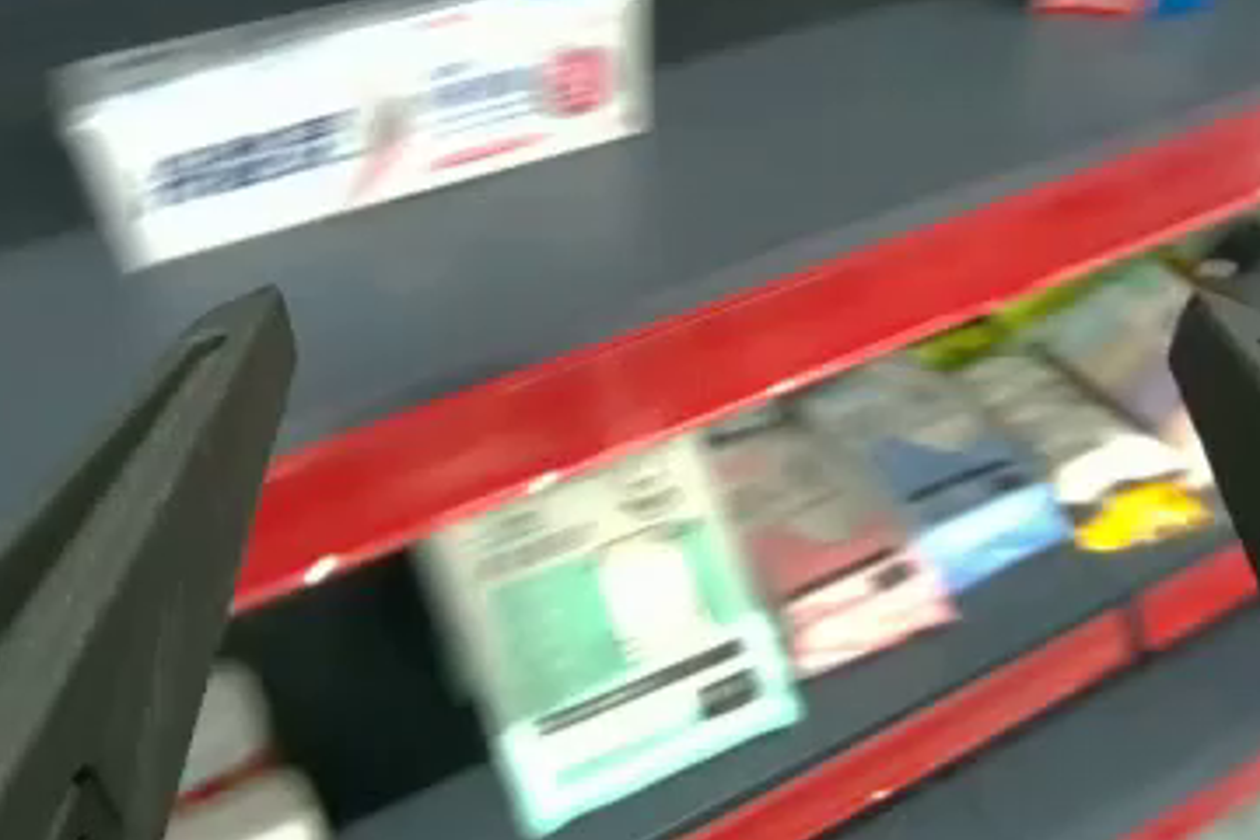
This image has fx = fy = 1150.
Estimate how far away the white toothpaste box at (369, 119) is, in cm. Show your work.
Actual span ≈ 7.0 cm
Edge pixels: (342, 9), (389, 199)
Span in the image = sqrt((389 - 342)^2 + (199 - 9)^2) = 196 px
Depth = focal length * actual span / span in the image = 1150 * 7.0 / 196 = 41.1 cm
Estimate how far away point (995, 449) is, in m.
0.836
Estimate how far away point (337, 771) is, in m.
0.706
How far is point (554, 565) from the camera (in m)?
0.695
